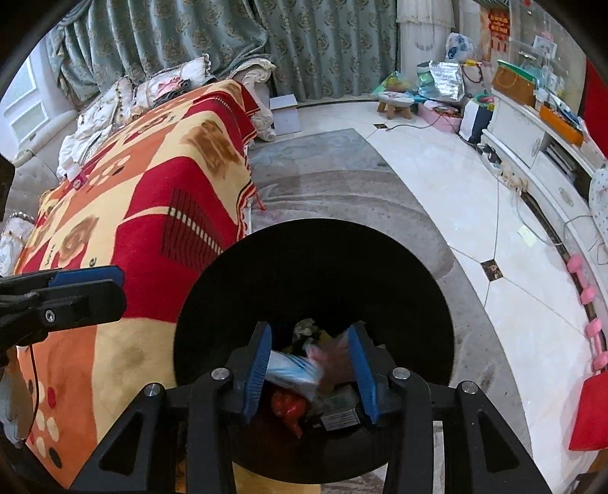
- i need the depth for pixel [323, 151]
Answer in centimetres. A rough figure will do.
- 111 cm.
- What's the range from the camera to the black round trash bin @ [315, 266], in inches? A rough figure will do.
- 9 in.
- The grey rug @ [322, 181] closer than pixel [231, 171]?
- No.
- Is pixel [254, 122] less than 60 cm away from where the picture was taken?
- No.
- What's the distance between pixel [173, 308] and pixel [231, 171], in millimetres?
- 382 mm.
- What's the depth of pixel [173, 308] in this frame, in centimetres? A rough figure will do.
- 19 cm.
